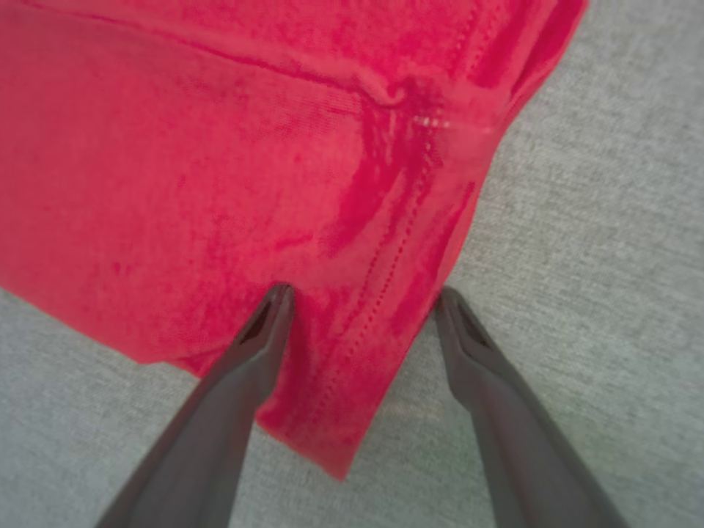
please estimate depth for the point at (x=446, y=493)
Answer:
0.101 m
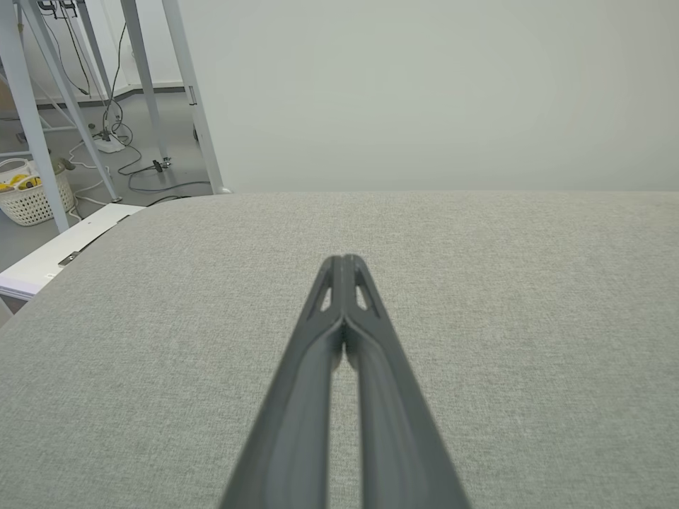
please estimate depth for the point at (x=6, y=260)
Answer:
1.079 m
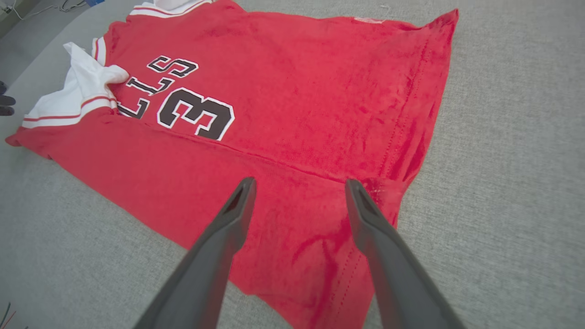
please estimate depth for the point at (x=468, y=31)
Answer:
0.188 m
